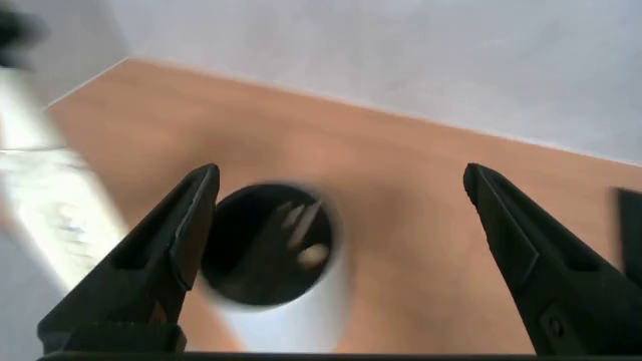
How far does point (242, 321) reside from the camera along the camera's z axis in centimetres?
27.0

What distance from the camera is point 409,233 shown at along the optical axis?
1.788ft

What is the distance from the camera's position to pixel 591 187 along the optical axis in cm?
58.7

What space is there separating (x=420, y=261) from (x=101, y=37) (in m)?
1.084

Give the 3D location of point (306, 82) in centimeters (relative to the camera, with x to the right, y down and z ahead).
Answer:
(-3.3, -24.0, 80.7)

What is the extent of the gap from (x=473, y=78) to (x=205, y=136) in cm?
59.9

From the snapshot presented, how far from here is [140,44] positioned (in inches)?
40.52

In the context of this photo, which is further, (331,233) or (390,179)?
(390,179)

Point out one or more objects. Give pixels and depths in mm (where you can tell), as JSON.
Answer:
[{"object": "holder", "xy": [265, 266], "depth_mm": 295}, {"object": "blurred knife", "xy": [50, 191]}]

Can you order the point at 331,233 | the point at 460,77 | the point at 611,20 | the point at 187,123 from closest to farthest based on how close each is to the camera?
1. the point at 331,233
2. the point at 611,20
3. the point at 460,77
4. the point at 187,123

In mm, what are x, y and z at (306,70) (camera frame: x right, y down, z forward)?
(-32, -261, 781)

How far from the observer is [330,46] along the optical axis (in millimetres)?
703

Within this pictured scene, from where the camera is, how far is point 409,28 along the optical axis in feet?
1.953

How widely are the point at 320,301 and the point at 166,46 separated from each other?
3.175ft

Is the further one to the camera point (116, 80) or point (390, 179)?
point (116, 80)

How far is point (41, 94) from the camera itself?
2.890 ft

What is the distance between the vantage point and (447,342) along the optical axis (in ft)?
1.368

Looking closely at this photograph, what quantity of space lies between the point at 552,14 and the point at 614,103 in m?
0.185
